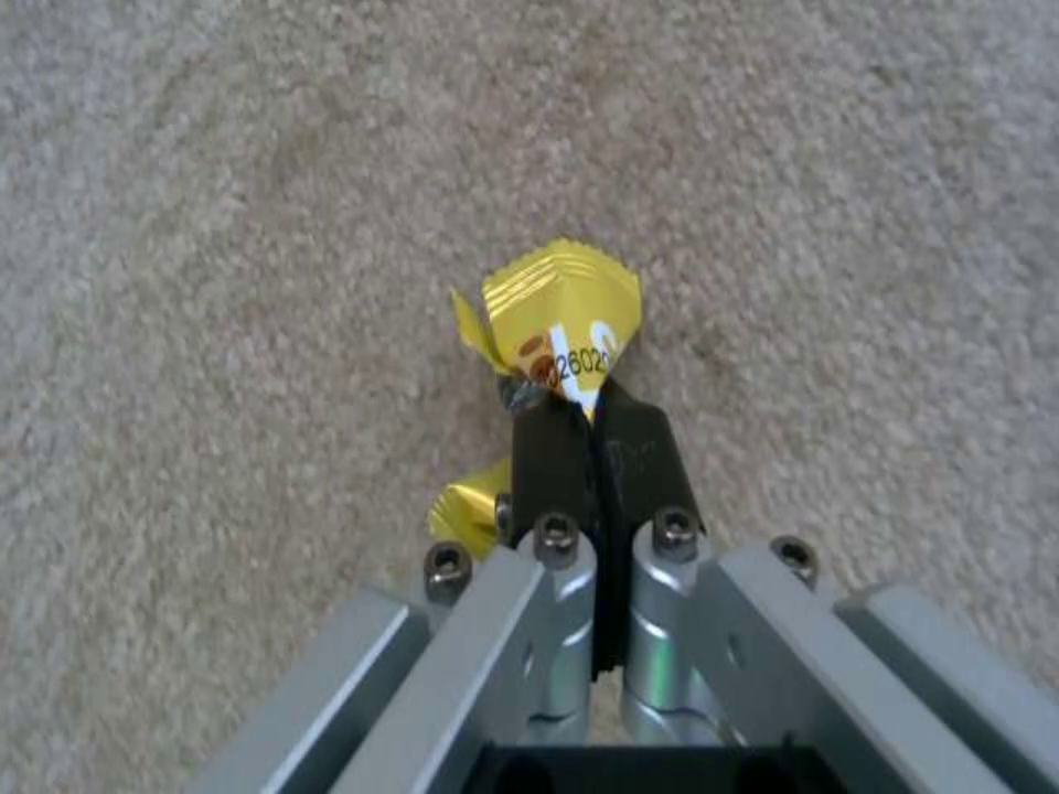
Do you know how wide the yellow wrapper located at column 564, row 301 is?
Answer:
Something like 3.3 cm.
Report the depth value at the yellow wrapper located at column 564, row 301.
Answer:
Maybe 11.5 cm.
